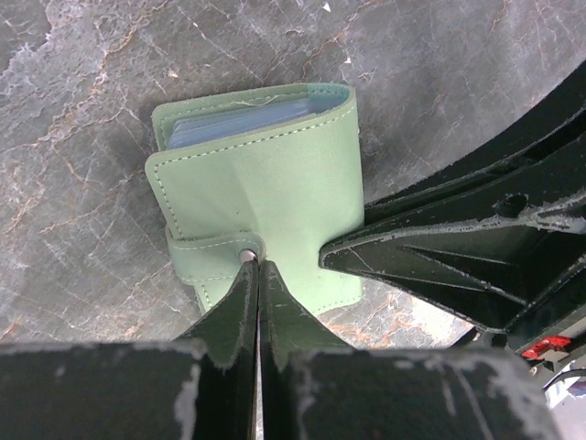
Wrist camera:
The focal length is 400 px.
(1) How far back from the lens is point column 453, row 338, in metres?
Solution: 0.265
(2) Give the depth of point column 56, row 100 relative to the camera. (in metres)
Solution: 0.133
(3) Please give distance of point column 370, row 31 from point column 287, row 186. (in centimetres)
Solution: 8.9
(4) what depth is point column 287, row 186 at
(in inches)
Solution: 5.6
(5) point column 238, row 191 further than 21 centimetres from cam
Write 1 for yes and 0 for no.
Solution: 0
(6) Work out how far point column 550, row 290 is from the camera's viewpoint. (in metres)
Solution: 0.138
